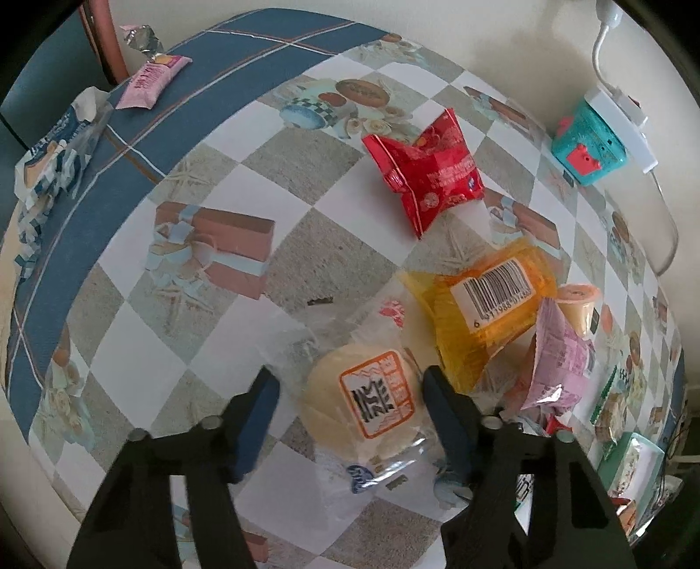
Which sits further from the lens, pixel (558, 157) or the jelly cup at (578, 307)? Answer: pixel (558, 157)
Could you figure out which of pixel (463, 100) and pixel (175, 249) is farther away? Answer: pixel (463, 100)
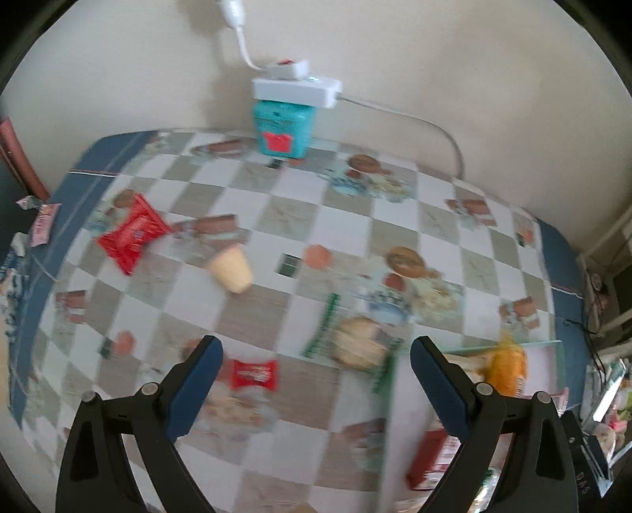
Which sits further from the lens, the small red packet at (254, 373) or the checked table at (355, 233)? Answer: the checked table
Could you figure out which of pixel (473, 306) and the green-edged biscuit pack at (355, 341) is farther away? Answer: pixel (473, 306)
